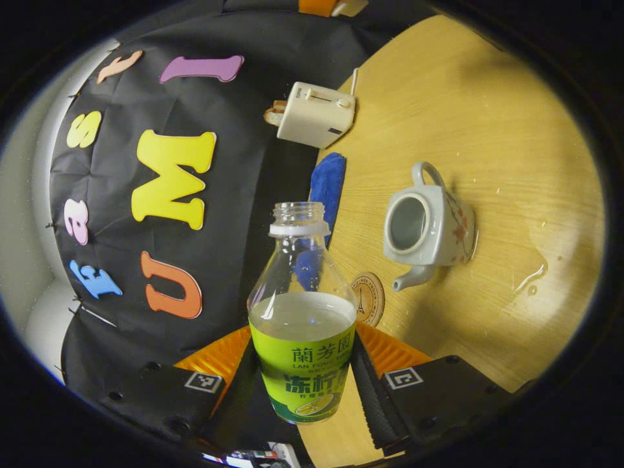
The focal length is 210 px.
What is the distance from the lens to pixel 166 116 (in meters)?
0.435

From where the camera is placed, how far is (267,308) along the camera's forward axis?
0.293 feet

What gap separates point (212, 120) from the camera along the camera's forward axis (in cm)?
49.1

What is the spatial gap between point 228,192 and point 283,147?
0.754ft

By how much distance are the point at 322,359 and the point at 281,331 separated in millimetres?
28

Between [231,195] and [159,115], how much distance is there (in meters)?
0.435

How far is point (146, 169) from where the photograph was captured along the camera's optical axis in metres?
0.479

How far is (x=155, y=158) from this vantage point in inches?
18.75

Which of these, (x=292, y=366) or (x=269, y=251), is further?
(x=269, y=251)

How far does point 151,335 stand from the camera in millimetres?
605

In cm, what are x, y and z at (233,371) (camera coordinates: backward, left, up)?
(-6.8, 3.4, -7.1)

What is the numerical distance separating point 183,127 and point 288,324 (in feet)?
2.280

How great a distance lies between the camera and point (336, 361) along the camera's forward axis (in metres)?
0.089

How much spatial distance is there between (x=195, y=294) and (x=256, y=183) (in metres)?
0.483

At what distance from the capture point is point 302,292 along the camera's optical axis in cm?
9.0

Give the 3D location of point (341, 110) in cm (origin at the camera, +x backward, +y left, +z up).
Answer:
(-35.8, -6.6, 29.6)

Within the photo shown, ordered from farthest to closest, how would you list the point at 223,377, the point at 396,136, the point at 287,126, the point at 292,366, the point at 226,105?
the point at 226,105, the point at 287,126, the point at 396,136, the point at 292,366, the point at 223,377

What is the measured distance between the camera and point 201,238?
0.583m

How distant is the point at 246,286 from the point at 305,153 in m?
0.532

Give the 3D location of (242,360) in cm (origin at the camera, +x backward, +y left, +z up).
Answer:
(-8.1, 3.4, -7.2)

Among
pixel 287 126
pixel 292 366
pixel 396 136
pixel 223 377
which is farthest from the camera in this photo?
pixel 287 126

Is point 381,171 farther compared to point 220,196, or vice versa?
point 220,196

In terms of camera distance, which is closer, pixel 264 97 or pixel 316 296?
pixel 316 296
